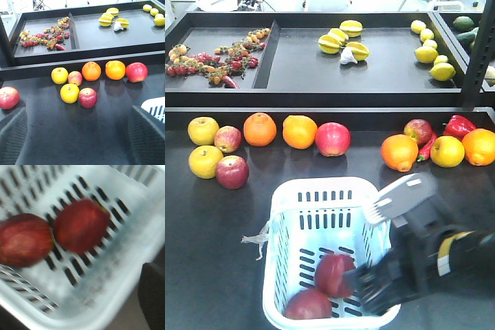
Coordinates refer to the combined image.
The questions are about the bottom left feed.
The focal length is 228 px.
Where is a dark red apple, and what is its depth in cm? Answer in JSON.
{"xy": [22, 240], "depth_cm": 28.5}
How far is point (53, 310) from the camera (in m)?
0.231
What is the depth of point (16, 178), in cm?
27.8
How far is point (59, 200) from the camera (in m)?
0.375
